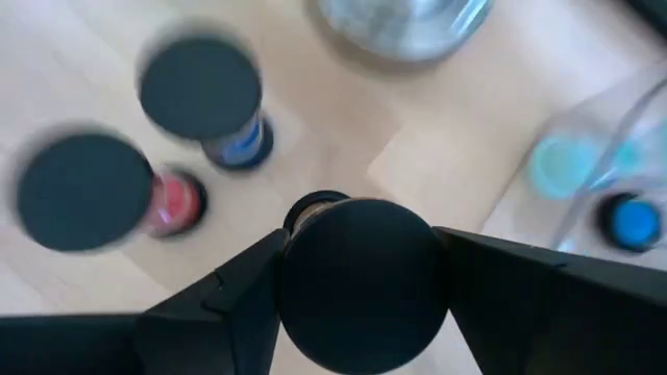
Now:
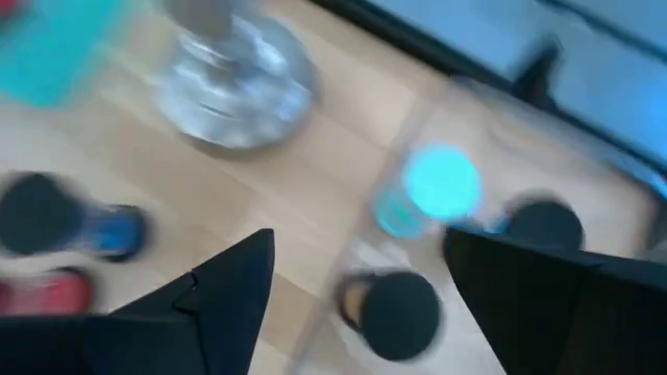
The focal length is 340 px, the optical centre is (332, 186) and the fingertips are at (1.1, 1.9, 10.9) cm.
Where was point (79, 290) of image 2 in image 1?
[193, 200]
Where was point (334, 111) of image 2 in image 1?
[495, 35]
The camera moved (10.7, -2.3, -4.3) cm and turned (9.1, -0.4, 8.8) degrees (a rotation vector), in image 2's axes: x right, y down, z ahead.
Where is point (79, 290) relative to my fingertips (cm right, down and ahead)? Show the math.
Same point in image 1: (193, 200)
Lens distortion: small
Corrected for the turn = (193, 200) rotated by (-9.1, 0.4, -8.8) degrees = (200, 276)
Parallax in x = 200 - 79 = 121 px
Pixels from centre = 200 - 332 = -132 px
Depth = (focal length * move right - pixels from centre * move ahead) / parallax = (340 * 10.7 - (-132) * (-4.3)) / 121 = (3638 - 567.6) / 121 = 3070.4 / 121 = 25.4 cm
Right of the camera ~ -19.1 cm
Down from the camera ~ 7.9 cm
Offset = (right, down, depth) - fingertips = (-19.1, 7.9, 25.4) - (1.1, 1.9, 10.9) = (-20.2, 6.0, 14.5) cm
Between the fingers? no
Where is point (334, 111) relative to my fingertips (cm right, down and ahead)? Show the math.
Same point in image 1: (495, 35)
Lens distortion: small
Corrected for the turn = (495, 35) rotated by (-9.1, 0.4, -8.8) degrees = (468, 74)
Parallax in x = 468 - 334 = 134 px
Pixels from centre = 468 - 332 = 136 px
Depth = (focal length * move right - pixels from centre * move ahead) / parallax = (340 * 10.7 - 136 * (-4.3)) / 134 = (3638 - (-584.8)) / 134 = 4222.8 / 134 = 31.5 cm
Right of the camera = (x - centre x) * depth / focal length = (334 - 332) * 31.5 / 340 = 0.2 cm
Down from the camera = (y - centre y) * depth / focal length = (111 - 186) * 31.5 / 340 = -6.9 cm
Offset = (right, down, depth) - fingertips = (0.2, -6.9, 31.5) - (1.1, 1.9, 10.9) = (-0.9, -8.8, 20.6) cm
Between the fingers? no
